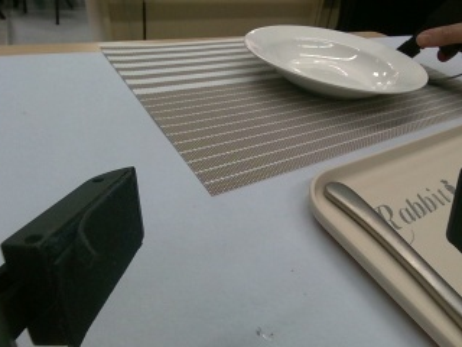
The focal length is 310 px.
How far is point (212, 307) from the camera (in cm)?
14.4
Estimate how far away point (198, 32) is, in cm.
159.2
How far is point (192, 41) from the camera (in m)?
0.441
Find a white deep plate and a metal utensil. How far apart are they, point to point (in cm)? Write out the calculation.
White deep plate: pixel (341, 65), depth: about 42.1 cm
Metal utensil: pixel (341, 194), depth: about 20.6 cm
Offset across the image: about 16.8 cm
Depth offset = 42.1 - 20.6 = 21.5 cm
Distance = sqrt(offset across the image^2 + depth offset^2) = sqrt(16.8^2 + 21.5^2) = 27.3 cm
